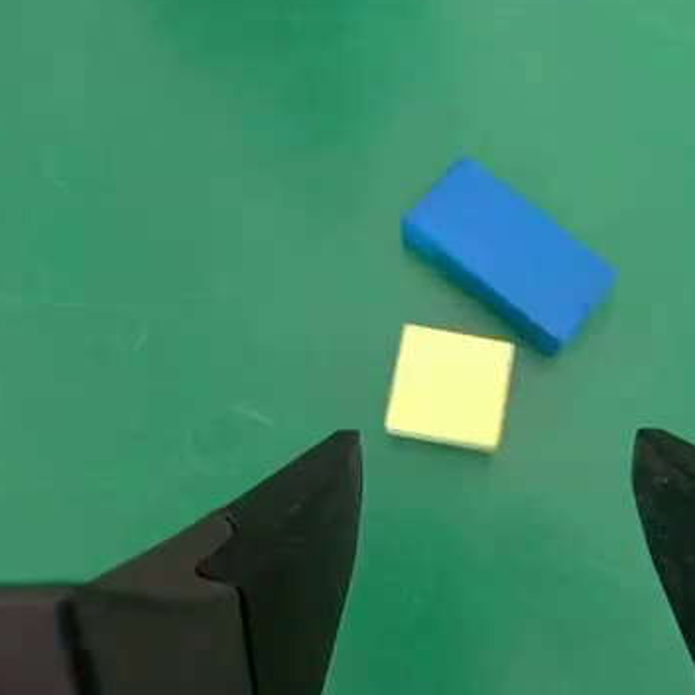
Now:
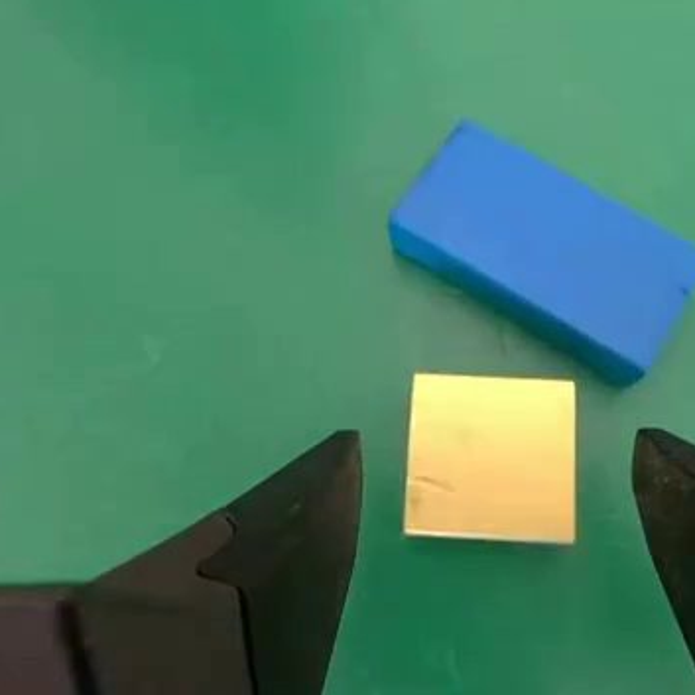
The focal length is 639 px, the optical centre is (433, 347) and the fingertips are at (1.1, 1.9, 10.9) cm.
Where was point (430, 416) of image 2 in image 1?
[411, 351]
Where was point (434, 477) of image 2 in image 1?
[410, 396]
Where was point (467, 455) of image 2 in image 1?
[434, 385]
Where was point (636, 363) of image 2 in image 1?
[557, 338]
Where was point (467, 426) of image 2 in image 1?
[437, 365]
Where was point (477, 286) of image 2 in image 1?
[456, 271]
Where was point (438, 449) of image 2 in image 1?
[415, 379]
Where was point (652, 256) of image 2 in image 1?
[578, 268]
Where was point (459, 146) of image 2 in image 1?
[460, 176]
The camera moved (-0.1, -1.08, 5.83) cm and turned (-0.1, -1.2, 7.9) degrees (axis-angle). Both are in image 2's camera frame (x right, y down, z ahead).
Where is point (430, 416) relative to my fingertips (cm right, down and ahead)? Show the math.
Match in image 1: (411, 351)
Lens distortion: small
Corrected for the turn = (411, 351) rotated by (0.1, 1.2, -7.9) degrees = (425, 352)
Disparity in y = 352 - 416 = -64 px
Pixels from centre = 352 - 347 = 5 px
Depth = (focal length * move down - pixels from centre * move ahead) / disparity = (639 * (-1.08) - 5 * 5.83) / (-64) = (-690.12 - 29.15) / (-64) = -719.27 / (-64) = 11.2 cm
Right of the camera = (x - centre x) * depth / focal length = (430 - 433) * 11.2 / 639 = -0.1 cm
Down from the camera = (y - centre y) * depth / focal length = (416 - 347) * 11.2 / 639 = 1.2 cm
From the fingertips = (right, down, depth) - fingertips = (-0.1, 1.2, 11.2) - (1.1, 1.9, 10.9) = (-1.2, -0.7, 0.3) cm
Between the fingers? yes
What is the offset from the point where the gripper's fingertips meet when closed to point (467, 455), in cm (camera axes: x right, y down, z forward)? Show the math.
Match in image 1: (434, 385)
Lens distortion: small
Corrected for the turn = (434, 385) rotated by (0.1, 1.2, -7.9) degrees = (452, 382)
Disparity in y = 382 - 455 = -73 px
Pixels from centre = 382 - 347 = 35 px
Depth = (focal length * move down - pixels from centre * move ahead) / disparity = (639 * (-1.08) - 35 * 5.83) / (-73) = (-690.12 - 204.05) / (-73) = -894.17 / (-73) = 12.2 cm
Right of the camera = (x - centre x) * depth / focal length = (467 - 433) * 12.2 / 639 = 0.6 cm
Down from the camera = (y - centre y) * depth / focal length = (455 - 347) * 12.2 / 639 = 2.1 cm
From the fingertips = (right, down, depth) - fingertips = (0.6, 2.1, 12.2) - (1.1, 1.9, 10.9) = (-0.5, 0.2, 1.3) cm
Between the fingers? maybe
